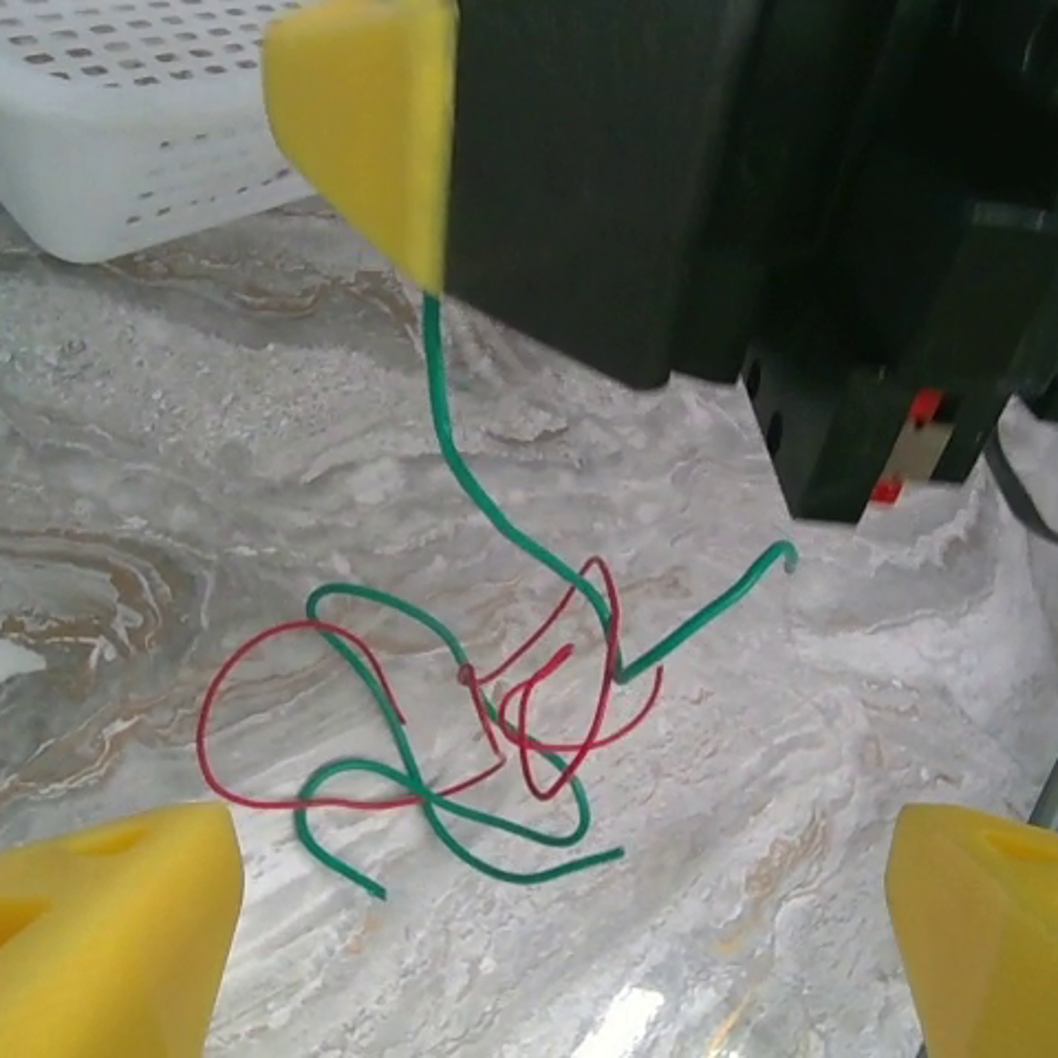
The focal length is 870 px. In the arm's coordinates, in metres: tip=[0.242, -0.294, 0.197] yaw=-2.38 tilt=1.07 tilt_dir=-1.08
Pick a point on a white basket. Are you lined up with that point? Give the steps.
White basket: at (106, 115)
Spot straight below the gripper: (259, 980)
Offset right in the picture ≈ -0.087 m
Offset up in the picture ≈ 0.169 m
Picture right, in the arm's axes = (cos(yaw), sin(yaw)) = (cos(-2.38), sin(-2.38)) = (-0.724, -0.690)
Picture up, in the arm's axes = (-sin(yaw), cos(yaw)) = (0.690, -0.724)
Move = offset right × picture right + offset up × picture up = -0.087 × (-0.724, -0.690) + 0.169 × (0.690, -0.724) = (0.180, -0.062) m
Goal = tip + move = (0.242, -0.294) + (0.180, -0.062) = (0.422, -0.356) m
Distance to move = √(0.180² + (-0.062)²) = 0.190 m
Lined up (within 0.02 m)? 0.190 ≥ 0.02, so no
